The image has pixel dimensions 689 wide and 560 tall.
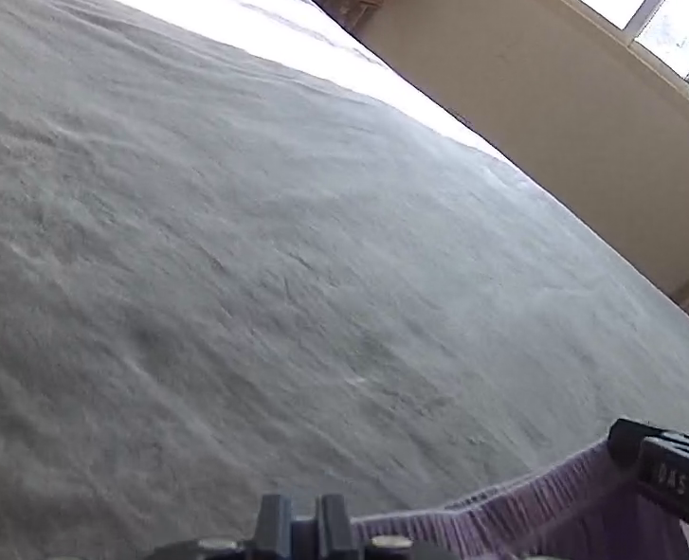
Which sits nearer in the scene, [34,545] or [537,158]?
[34,545]

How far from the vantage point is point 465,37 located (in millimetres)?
2441

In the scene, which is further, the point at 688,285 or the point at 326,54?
the point at 688,285

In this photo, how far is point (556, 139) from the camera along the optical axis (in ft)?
7.923

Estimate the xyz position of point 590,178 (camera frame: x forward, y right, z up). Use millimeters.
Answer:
(2399, 874, 369)

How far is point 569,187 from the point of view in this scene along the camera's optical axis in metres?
2.429

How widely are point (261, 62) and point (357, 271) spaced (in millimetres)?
473

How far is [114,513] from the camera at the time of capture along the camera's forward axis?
208mm

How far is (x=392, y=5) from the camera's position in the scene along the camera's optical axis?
98.02 inches

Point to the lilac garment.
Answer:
[508, 515]

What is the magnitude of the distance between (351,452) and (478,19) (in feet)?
7.827

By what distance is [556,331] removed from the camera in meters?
0.681

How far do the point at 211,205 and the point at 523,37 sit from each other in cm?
223.5

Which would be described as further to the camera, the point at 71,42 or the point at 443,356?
the point at 71,42

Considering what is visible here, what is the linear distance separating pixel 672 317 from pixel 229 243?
108.8 cm

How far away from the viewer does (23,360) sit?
0.236 m

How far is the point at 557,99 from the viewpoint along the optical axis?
2386mm

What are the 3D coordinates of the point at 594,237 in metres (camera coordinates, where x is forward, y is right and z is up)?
(1.383, 0.509, 0.093)
